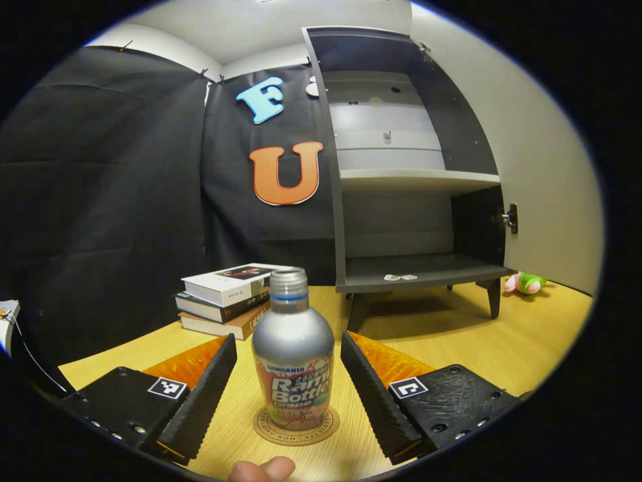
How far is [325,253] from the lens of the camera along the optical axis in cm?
76.2

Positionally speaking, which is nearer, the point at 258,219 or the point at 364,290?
the point at 364,290

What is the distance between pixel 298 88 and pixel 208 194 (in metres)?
0.736

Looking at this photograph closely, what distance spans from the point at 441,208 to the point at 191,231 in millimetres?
920

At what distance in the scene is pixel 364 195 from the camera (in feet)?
1.578

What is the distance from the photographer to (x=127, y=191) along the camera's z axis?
1.692 feet

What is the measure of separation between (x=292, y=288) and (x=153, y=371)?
0.335ft

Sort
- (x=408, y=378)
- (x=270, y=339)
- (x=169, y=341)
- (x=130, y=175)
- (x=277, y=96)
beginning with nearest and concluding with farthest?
(x=408, y=378) → (x=270, y=339) → (x=169, y=341) → (x=130, y=175) → (x=277, y=96)

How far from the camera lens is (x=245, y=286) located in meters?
0.395

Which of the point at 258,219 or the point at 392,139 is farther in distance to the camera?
the point at 258,219

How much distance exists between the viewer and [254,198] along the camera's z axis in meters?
0.809

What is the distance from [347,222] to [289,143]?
501 mm

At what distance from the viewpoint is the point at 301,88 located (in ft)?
2.577

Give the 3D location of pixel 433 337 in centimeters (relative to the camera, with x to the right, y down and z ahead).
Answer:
(21.5, 19.8, 32.2)

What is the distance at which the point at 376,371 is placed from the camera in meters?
0.093

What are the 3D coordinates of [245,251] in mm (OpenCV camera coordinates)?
(-300, 47, 816)

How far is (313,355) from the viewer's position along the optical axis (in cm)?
11.5

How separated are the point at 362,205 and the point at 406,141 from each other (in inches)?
11.19

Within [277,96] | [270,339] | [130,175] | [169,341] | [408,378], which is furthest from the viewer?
[277,96]

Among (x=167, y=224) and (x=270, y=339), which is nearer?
(x=270, y=339)

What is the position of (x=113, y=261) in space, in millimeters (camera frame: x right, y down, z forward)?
(-705, 78, 469)

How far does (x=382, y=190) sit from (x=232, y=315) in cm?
41.8

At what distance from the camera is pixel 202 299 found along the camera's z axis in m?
0.374
